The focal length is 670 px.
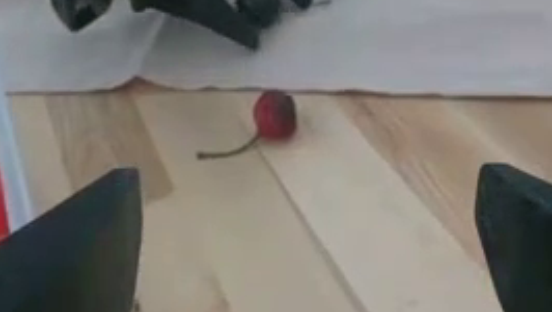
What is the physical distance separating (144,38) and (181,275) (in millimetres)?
173

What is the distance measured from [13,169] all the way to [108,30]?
215 mm

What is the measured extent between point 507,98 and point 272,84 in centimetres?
11.3

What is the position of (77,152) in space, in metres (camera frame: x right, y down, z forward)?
(-0.102, -0.002, 0.345)

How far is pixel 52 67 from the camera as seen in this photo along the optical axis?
0.401 meters

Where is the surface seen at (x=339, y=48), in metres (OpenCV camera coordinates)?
(0.033, -0.057, 0.354)

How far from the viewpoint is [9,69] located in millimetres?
409

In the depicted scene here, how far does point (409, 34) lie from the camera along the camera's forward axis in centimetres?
35.1

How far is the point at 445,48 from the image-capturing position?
0.337 m

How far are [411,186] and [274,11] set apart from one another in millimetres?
144

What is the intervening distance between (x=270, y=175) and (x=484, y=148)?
0.305 ft

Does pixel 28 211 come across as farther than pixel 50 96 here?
No

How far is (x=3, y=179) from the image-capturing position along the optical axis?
21.3cm

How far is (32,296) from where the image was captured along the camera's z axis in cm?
6.6

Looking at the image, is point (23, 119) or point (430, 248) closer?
point (430, 248)

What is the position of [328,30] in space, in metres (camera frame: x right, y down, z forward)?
(0.029, -0.069, 0.367)

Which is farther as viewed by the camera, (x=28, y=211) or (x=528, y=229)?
(x=28, y=211)

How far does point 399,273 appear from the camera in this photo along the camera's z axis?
0.261 metres

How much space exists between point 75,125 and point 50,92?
39mm

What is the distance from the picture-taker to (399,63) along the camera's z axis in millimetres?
337

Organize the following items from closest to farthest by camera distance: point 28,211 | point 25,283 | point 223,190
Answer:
point 25,283 < point 28,211 < point 223,190

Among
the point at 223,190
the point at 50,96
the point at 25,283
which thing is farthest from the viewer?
the point at 50,96

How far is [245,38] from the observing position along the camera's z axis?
366 mm
